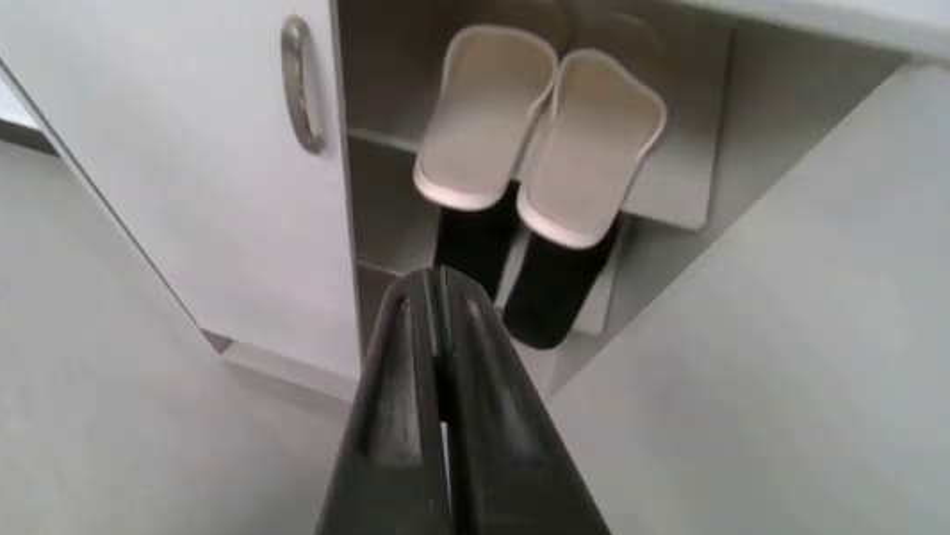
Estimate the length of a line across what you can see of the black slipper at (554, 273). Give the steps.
Actual size ≈ 7.7 cm
Edge pixels: (523, 261), (589, 288)
Size in the image = √((589 - 523)² + (288 - 261)²) = 71 px
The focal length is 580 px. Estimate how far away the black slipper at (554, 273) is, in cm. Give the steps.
Distance = focal length × actual size / size in the image = 580 × 7.7 / 71 = 62.9 cm
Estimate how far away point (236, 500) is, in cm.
100.9
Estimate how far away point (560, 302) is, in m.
0.652
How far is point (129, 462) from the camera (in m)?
1.028
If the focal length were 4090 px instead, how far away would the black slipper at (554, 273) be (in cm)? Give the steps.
Distance = focal length × actual size / size in the image = 4090 × 7.7 / 71 = 443.6 cm
